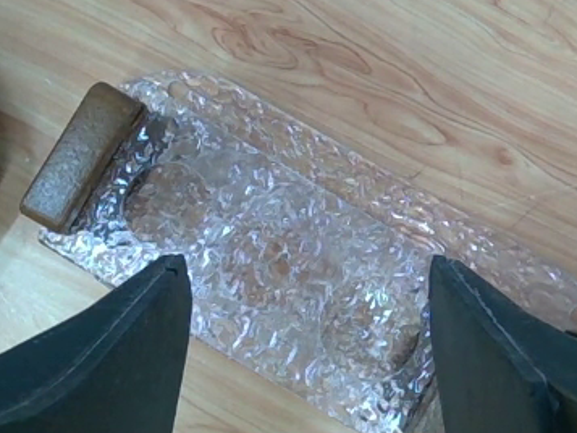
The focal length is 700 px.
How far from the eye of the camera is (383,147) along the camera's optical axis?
34.8 cm

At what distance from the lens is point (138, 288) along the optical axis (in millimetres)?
124

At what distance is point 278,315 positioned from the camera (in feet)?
1.11

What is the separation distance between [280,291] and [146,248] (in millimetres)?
68

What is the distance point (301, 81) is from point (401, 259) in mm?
102

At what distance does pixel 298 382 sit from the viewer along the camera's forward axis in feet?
1.11

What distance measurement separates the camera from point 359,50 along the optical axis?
0.35 m

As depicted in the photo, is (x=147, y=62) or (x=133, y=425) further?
(x=147, y=62)

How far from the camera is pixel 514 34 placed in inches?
13.85

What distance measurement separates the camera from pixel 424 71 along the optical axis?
350 mm

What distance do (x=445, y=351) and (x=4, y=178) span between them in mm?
280

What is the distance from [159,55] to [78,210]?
0.12 metres

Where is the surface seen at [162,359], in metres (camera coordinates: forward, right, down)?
(0.124, -0.022, 0.025)

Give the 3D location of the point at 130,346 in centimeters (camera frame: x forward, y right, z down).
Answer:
(10.3, -2.3, 1.9)

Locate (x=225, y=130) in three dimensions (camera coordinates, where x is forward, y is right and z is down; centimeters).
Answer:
(34.6, -3.1, -4.3)

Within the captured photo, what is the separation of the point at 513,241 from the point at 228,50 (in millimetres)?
172

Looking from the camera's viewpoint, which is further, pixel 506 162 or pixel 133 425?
pixel 506 162

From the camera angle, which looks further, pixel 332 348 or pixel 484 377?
pixel 332 348

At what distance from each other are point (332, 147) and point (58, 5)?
15.7 centimetres

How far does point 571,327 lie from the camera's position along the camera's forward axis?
0.34 m

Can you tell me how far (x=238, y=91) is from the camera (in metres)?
0.35
